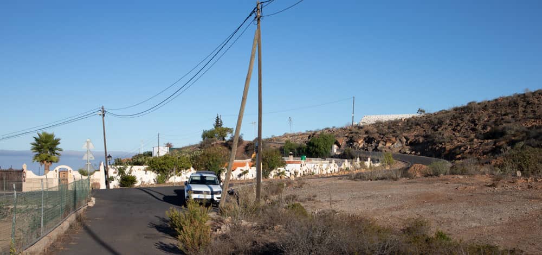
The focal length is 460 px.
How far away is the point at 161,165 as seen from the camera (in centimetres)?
4672

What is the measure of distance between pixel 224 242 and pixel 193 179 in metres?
13.2

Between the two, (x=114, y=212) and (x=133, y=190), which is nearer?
(x=114, y=212)

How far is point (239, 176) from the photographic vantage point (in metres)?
47.0

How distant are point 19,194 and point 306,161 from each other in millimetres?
43817

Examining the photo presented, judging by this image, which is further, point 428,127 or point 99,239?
point 428,127

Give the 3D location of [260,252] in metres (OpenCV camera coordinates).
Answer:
(-0.24, 2.80, 10.22)

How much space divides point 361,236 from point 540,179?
15.2 metres

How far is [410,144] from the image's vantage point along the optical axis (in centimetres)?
7050

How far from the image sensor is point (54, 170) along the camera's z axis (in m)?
43.4

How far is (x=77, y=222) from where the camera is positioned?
16.3 meters

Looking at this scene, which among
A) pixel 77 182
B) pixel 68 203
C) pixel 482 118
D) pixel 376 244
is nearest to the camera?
pixel 376 244

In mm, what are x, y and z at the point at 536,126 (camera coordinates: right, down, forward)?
(28674, -146, 49125)

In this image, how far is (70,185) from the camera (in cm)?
1788

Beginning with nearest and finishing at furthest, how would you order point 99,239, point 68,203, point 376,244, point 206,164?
point 376,244 → point 99,239 → point 68,203 → point 206,164

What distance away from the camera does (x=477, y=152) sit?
158 feet

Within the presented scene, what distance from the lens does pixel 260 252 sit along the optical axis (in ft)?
33.6

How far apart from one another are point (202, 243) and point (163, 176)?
36.9 m

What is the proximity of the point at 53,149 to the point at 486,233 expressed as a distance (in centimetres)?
4930

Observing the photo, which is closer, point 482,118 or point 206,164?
point 206,164

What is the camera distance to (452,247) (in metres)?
8.19

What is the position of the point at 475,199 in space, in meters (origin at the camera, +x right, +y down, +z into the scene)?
(7.42, 2.63, 16.56)

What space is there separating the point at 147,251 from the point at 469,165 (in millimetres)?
22880
